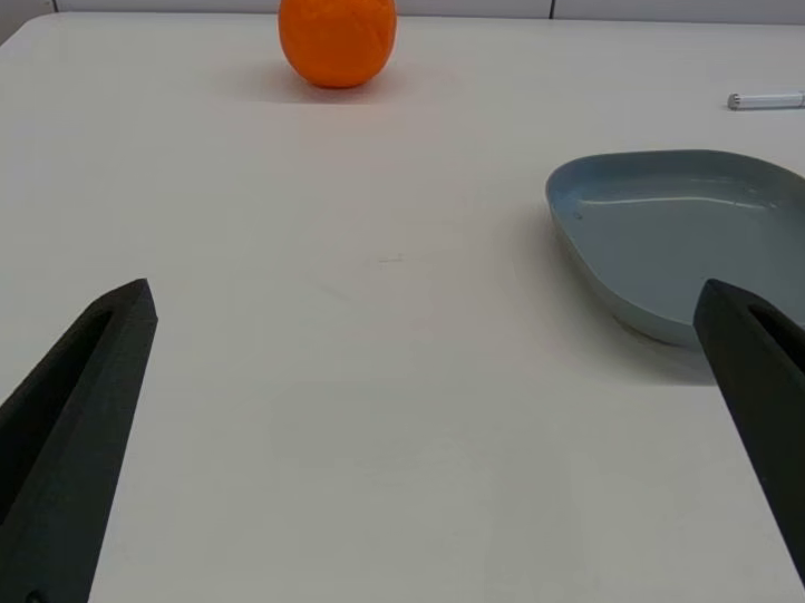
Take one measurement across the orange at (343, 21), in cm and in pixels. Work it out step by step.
True span ≈ 7.2 cm
Edges: (278, 21), (396, 21)
Apparent span = 396 − 278 = 118 px
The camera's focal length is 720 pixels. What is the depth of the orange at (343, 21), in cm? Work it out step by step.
Distance from the camera = focal length × true span / apparent span = 720 × 7.2 / 118 = 43.9 cm
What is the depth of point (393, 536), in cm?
21.7
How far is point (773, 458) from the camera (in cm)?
9.9
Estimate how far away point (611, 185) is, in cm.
35.4
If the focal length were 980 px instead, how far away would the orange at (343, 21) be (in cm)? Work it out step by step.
Distance from the camera = focal length × true span / apparent span = 980 × 7.2 / 118 = 59.8 cm
